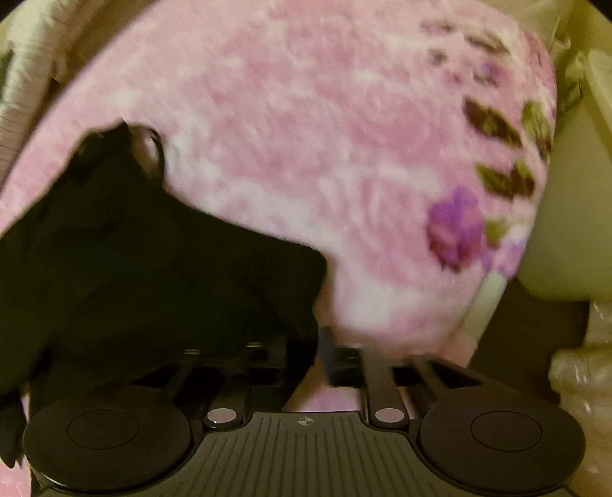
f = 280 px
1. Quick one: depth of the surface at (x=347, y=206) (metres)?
0.189 m
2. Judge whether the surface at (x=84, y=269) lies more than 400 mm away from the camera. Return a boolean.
false
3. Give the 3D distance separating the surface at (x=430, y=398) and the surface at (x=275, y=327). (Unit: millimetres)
107 mm
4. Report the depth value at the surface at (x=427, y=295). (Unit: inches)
6.7 in
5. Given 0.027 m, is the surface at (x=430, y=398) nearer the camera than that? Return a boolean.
false
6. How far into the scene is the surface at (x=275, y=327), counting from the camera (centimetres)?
15.8 cm
